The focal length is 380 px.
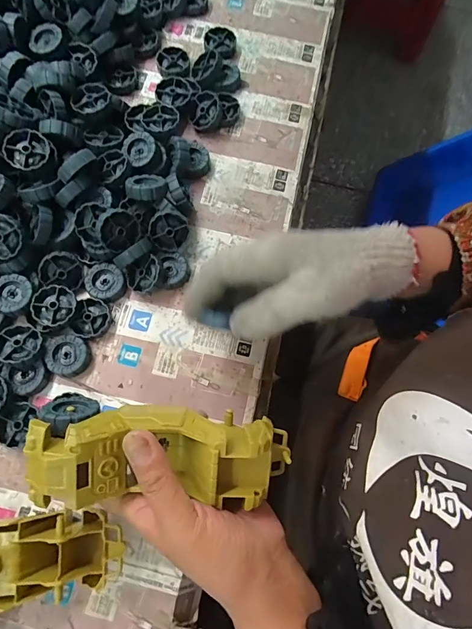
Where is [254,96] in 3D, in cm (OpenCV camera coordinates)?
(2.2, -26.0, 46.1)

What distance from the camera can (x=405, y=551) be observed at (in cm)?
23.2

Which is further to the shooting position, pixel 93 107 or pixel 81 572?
pixel 93 107

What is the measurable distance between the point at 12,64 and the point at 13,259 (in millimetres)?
200

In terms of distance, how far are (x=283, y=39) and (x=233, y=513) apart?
21.01 inches

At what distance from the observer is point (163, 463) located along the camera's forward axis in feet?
0.759

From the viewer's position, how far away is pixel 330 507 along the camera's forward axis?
36.4 centimetres

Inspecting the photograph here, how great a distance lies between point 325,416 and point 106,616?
0.263m

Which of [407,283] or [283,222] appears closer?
[407,283]

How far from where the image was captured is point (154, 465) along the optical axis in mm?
228

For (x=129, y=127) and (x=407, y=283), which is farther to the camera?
(x=129, y=127)

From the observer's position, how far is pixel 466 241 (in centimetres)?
30.8

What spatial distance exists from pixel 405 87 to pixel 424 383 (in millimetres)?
1320

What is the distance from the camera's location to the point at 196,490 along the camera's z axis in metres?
0.257

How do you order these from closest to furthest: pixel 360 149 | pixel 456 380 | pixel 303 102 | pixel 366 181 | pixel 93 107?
pixel 456 380, pixel 93 107, pixel 303 102, pixel 366 181, pixel 360 149

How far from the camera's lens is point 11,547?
269 mm

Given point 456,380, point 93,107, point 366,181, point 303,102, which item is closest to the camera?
point 456,380

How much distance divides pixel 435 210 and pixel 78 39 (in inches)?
39.55

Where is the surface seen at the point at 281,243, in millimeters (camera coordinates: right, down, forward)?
(33, -53, 285)

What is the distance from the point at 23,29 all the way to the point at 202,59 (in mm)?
189

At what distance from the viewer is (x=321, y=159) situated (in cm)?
134.0

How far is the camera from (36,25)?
1.364 feet

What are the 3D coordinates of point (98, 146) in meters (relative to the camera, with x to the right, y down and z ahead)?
(-0.139, -0.169, 0.386)
